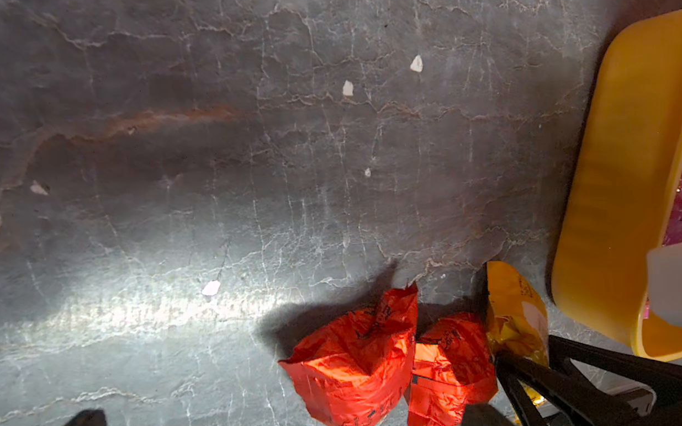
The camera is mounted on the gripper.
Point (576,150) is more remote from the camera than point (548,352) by 77 mm.
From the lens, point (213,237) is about 164 mm away.
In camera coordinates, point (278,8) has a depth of 164 mm.
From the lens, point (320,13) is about 177 mm away.
